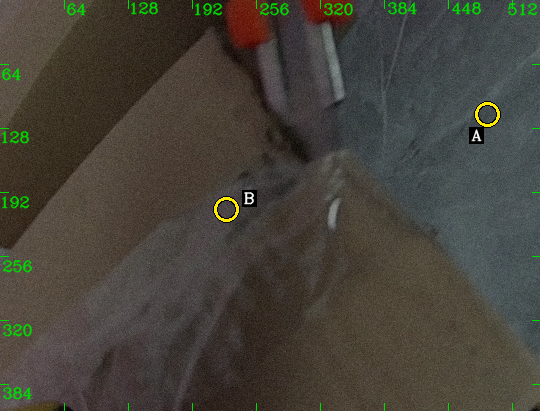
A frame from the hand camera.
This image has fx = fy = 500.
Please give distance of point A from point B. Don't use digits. twenty centimetres
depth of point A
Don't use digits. twenty-five centimetres
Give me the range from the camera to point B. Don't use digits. eleven centimetres
